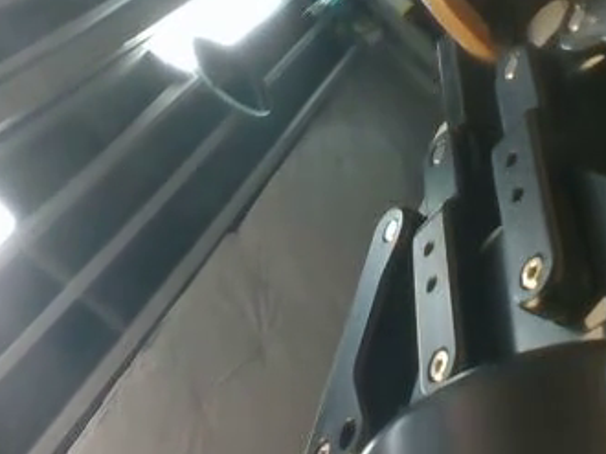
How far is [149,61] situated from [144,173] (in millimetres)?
449

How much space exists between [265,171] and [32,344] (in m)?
0.938

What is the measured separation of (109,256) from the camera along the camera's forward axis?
2.524 m

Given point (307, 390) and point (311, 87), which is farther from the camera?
point (311, 87)

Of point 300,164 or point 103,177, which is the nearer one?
point 103,177

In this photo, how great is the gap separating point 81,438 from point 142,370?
222 mm

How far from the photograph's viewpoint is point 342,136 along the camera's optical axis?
3299mm

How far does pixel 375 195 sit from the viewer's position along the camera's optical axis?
10.571ft

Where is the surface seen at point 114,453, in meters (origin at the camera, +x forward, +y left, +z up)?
(2.171, 0.354, -0.427)

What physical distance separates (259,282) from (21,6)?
92.0 centimetres

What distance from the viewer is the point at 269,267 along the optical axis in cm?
275.6

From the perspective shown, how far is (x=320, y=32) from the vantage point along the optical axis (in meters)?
3.691

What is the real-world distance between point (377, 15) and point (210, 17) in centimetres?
64.4

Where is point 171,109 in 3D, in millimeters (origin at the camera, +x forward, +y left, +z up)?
(2970, 346, 311)

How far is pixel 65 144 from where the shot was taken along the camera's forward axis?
2.693 meters

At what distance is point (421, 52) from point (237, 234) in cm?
126.9

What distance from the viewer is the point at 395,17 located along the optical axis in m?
3.694

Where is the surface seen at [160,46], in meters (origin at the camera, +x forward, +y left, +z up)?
(3.104, 0.392, 0.498)

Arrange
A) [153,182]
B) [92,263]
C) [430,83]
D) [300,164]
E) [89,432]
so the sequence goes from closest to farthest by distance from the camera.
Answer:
[89,432]
[92,263]
[153,182]
[300,164]
[430,83]

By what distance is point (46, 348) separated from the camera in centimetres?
229.0

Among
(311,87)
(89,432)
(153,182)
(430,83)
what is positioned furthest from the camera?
(430,83)

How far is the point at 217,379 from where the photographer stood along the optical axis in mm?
2434

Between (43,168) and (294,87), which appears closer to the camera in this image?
(43,168)
